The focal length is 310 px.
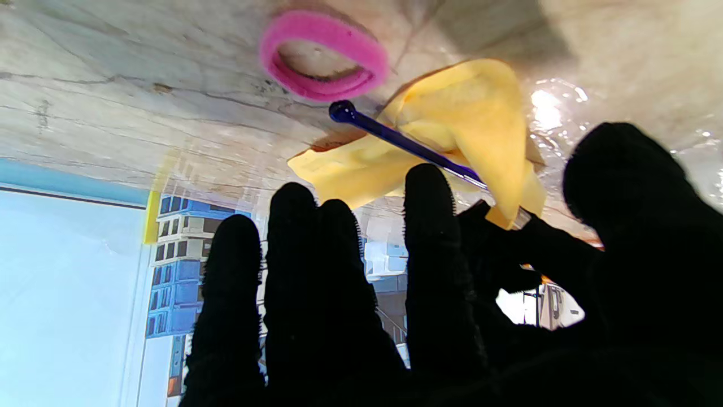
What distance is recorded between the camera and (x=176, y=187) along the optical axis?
1.116 feet

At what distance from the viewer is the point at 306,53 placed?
10.3 centimetres

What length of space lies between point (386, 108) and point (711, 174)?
0.584ft

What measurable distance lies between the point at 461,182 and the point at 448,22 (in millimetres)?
142

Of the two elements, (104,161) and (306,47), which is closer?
(306,47)

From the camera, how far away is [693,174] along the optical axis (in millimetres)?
159

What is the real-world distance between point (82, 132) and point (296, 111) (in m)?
0.163

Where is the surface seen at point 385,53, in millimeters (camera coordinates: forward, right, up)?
(98, 8, 48)

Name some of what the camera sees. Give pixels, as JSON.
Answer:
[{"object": "cloth", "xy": [469, 124]}, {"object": "pink loop band", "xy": [324, 56]}]

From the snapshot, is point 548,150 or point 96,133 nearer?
point 548,150

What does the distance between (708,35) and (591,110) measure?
0.040 m

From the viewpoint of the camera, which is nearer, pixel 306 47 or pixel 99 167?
pixel 306 47

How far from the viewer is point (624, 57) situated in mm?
90

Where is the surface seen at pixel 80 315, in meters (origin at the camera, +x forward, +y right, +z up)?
(0.317, -0.293, -0.118)

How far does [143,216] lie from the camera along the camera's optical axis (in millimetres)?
373

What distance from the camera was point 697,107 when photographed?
0.108 m

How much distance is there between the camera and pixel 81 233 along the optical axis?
0.330 metres

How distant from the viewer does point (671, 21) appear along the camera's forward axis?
76 mm
